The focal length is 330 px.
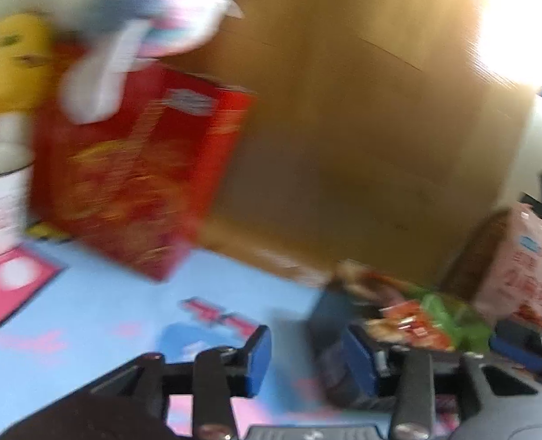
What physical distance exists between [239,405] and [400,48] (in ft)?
1.302

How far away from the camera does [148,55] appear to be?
0.253m

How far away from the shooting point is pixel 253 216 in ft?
1.390

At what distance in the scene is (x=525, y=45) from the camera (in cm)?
31.1

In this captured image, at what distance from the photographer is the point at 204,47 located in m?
0.351

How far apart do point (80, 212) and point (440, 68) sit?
1.418ft

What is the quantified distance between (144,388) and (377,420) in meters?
0.241

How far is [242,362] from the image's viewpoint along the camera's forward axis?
0.326 feet

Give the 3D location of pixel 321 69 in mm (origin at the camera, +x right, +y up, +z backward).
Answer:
(53, 174, -350)

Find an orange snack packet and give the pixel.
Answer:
(411, 329)

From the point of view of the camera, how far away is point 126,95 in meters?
0.258

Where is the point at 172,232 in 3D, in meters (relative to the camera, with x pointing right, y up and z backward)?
(-0.091, -0.010, -0.296)

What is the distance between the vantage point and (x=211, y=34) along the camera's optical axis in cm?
34.5

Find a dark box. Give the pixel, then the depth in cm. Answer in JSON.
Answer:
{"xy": [331, 351], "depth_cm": 26.1}

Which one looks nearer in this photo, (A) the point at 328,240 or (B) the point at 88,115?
(B) the point at 88,115

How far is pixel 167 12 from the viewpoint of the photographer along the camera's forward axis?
0.222 metres

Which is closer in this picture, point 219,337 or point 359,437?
point 359,437

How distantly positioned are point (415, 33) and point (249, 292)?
1.182 ft

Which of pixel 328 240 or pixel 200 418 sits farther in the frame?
pixel 328 240
